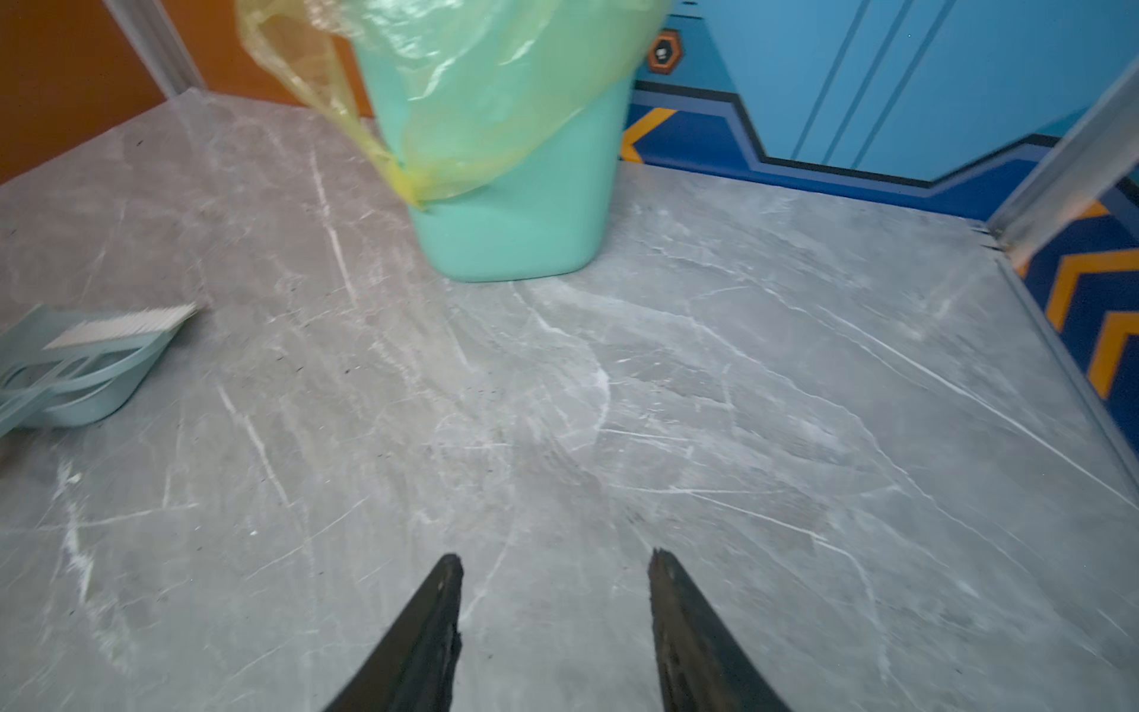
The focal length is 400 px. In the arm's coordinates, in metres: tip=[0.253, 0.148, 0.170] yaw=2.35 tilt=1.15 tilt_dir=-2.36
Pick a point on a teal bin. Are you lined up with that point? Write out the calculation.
Teal bin: pixel (524, 228)
Spot straight below the gripper: (552, 641)
Gap right in the image ≈ -0.024 m
Gap up in the image ≈ 0.263 m
Image right, in the arm's axes = (cos(yaw), sin(yaw)) = (cos(2.35), sin(2.35)) = (-0.703, 0.711)
Image up, in the arm's axes = (-sin(yaw), cos(yaw)) = (-0.711, -0.703)
Move = gap right × image right + gap up × image up = -0.024 × (-0.703, 0.711) + 0.263 × (-0.711, -0.703) = (-0.170, -0.202) m
Target = tip + move = (0.253, 0.148) + (-0.170, -0.202) = (0.083, -0.054) m
Distance to move = √((-0.170)² + (-0.202)²) = 0.264 m
Lined up (within 0.02 m)? 0.264 ≥ 0.02, so no
